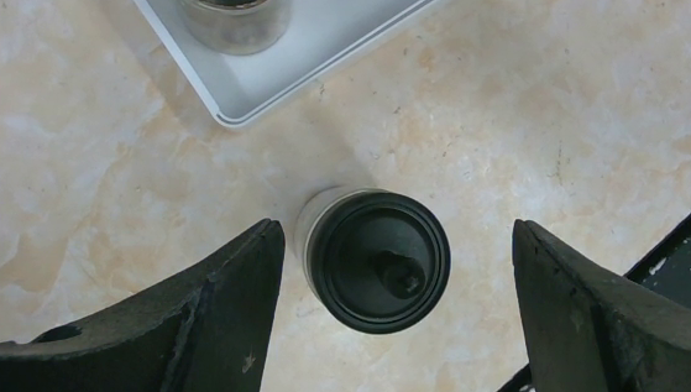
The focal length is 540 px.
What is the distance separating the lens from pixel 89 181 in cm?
31.8

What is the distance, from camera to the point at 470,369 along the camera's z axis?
357 mm

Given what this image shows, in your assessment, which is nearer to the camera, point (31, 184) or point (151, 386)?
point (151, 386)

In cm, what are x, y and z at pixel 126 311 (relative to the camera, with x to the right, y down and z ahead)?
(-3.5, 1.8, 9.0)

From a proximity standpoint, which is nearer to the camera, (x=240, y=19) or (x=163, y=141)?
(x=240, y=19)

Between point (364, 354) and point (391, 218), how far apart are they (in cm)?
14.6

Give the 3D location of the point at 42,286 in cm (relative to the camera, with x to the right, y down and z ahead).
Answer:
(-16.8, 5.0, 31.7)

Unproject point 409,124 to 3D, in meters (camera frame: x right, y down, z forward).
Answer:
(0.043, -0.047, 0.346)

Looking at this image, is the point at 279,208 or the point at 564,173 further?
the point at 564,173

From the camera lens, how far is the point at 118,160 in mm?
320

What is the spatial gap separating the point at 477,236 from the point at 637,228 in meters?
0.126

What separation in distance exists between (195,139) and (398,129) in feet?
0.410

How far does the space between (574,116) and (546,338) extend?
288 millimetres

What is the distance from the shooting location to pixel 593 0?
0.363 metres

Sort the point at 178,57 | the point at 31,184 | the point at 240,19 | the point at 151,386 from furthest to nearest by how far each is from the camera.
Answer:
the point at 31,184, the point at 178,57, the point at 240,19, the point at 151,386

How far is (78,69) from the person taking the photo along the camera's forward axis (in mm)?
315

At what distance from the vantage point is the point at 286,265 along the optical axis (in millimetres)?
337

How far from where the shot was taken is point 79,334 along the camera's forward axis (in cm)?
7.7

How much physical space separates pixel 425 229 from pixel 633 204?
0.223 metres

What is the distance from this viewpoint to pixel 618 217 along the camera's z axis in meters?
0.371

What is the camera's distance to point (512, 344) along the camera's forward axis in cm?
36.1

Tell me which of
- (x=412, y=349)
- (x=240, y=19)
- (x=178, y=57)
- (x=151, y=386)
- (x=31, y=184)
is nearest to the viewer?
(x=151, y=386)

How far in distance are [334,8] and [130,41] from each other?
4.82 inches
